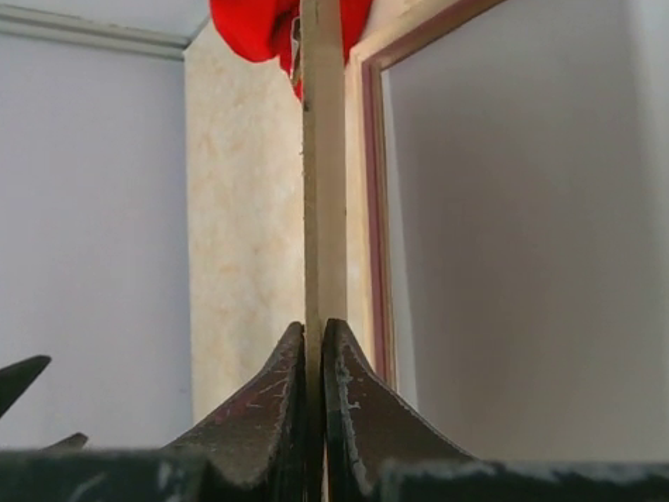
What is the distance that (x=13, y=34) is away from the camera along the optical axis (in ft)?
2.69

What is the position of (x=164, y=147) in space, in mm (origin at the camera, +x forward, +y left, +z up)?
(914, 256, 155)

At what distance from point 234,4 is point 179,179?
0.48 meters

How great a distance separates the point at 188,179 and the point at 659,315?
714 mm

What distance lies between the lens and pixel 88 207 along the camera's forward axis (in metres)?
0.86

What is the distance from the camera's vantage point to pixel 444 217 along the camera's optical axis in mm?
393

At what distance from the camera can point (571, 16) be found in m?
0.31

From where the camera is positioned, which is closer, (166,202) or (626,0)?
(626,0)

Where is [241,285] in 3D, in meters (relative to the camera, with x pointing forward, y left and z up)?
(0.697, 0.106, -0.039)

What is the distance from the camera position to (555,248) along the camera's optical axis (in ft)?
1.04

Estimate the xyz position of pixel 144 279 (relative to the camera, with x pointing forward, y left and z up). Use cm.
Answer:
(88.6, 27.6, -4.2)

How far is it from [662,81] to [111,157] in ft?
2.53

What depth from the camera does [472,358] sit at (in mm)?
371

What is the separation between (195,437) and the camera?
0.08m

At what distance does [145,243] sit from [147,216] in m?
0.04

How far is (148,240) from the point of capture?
893 millimetres

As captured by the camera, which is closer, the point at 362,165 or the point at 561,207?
the point at 561,207

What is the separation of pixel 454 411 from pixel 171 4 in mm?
663

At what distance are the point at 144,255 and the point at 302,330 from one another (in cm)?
80.2

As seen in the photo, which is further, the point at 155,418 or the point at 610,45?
the point at 155,418

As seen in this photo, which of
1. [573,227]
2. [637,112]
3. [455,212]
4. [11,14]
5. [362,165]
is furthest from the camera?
[11,14]

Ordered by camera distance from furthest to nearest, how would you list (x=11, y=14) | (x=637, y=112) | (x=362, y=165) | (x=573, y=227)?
(x=11, y=14) → (x=362, y=165) → (x=573, y=227) → (x=637, y=112)

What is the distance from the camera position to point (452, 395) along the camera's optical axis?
38.6cm
